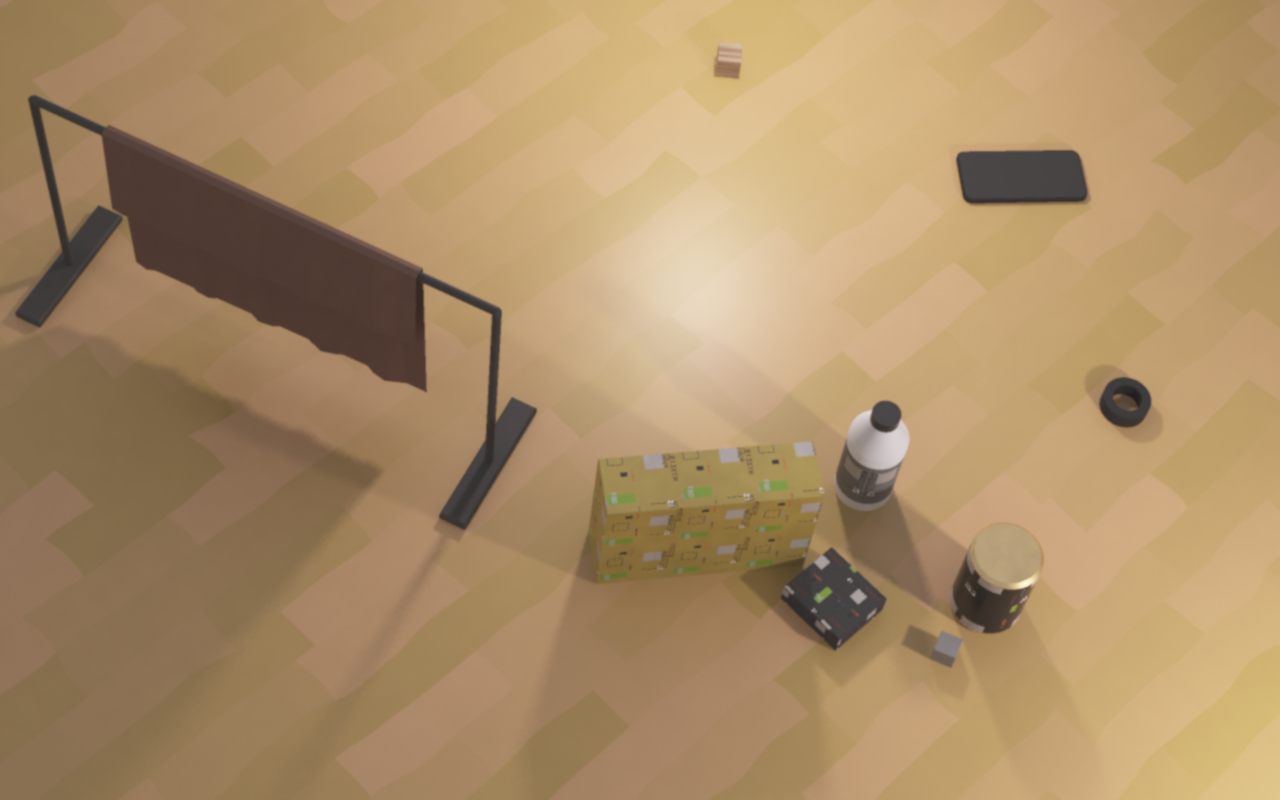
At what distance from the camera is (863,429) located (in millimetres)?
2359

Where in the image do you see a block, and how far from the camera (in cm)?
(728, 59), 271.3 cm

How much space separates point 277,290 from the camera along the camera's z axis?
93.52 inches

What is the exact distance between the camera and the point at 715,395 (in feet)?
8.228

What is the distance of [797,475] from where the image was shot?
90.26 inches

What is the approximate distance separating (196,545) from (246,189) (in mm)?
378

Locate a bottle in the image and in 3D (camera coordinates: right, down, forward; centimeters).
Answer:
(872,457), at (23.4, 5.8, 236.0)

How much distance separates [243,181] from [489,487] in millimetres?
475

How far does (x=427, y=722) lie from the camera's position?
2287 mm

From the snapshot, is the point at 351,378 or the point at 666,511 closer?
the point at 666,511

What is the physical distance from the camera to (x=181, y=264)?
2.424 meters

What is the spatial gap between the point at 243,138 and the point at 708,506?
74.2cm

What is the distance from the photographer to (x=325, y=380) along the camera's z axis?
2478 mm

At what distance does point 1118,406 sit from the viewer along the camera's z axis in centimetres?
252.0

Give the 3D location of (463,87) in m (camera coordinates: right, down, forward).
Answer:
(-0.203, -0.359, 2.695)

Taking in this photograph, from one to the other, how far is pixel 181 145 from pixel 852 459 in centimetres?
84.0

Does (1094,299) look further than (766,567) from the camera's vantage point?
Yes

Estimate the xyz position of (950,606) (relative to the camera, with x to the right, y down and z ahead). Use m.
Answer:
(0.318, 0.211, 2.400)

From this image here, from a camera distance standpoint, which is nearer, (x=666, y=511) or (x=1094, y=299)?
(x=666, y=511)
